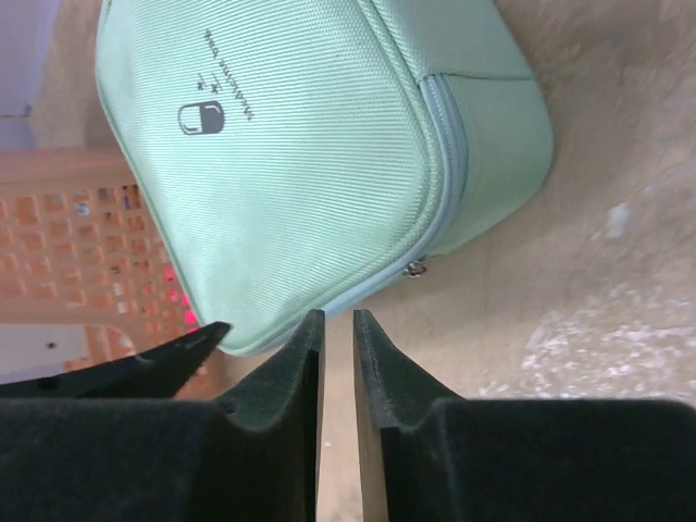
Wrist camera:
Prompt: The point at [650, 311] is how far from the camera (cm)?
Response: 21 cm

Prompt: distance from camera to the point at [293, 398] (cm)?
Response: 8 cm

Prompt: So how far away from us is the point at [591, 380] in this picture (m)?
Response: 0.23 m

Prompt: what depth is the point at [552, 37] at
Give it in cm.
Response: 21 cm

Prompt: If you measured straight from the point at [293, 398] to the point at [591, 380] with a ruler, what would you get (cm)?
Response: 21 cm

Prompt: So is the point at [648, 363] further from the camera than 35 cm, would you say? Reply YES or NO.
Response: NO

